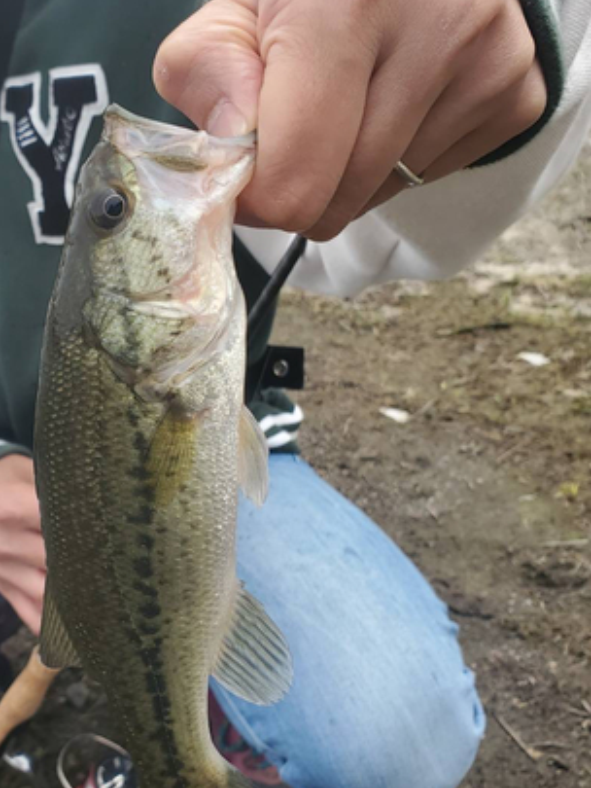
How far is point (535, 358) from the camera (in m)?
0.89
